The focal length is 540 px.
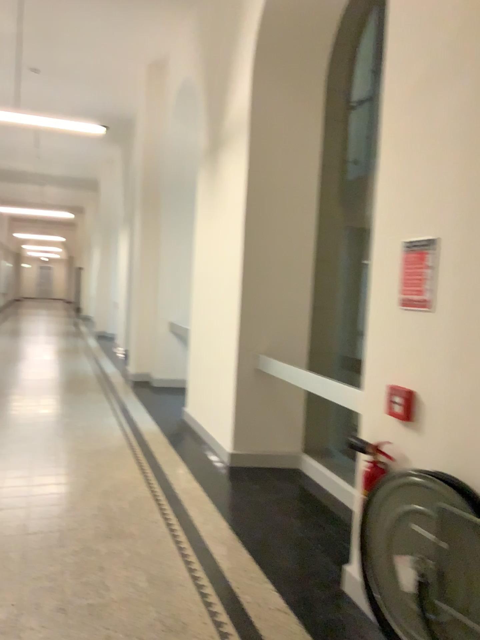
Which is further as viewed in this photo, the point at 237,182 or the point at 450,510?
the point at 237,182

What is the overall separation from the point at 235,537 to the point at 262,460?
1.37m

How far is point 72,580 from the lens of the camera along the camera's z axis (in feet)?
8.80

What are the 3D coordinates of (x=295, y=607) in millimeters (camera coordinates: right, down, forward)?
(254, 1364, 2525)

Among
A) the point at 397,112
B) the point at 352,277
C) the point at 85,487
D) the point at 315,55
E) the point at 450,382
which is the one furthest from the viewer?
the point at 352,277

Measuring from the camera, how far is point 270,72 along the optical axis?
434 cm

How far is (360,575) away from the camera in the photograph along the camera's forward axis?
2.31 metres

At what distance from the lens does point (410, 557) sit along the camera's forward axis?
2006mm

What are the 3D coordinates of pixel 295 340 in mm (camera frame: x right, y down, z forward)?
(451, 183, 4473)

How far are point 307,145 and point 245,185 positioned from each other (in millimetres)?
608

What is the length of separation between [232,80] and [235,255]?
5.03 feet

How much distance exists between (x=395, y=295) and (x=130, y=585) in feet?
6.27

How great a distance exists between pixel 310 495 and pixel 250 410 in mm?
891

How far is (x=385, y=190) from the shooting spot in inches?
99.3

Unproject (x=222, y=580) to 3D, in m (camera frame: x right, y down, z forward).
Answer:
(-0.09, 1.33, 2.72)

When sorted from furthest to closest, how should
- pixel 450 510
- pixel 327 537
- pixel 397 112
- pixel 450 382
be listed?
pixel 327 537 > pixel 397 112 > pixel 450 382 > pixel 450 510

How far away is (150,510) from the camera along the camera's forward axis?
11.6 feet

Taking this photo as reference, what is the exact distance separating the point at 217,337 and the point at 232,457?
3.55 ft

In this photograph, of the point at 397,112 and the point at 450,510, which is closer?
the point at 450,510

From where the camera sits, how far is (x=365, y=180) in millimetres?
4742

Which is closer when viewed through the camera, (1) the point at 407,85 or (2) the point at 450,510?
(2) the point at 450,510

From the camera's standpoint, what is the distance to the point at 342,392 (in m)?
3.20

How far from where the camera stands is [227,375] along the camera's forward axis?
465 cm
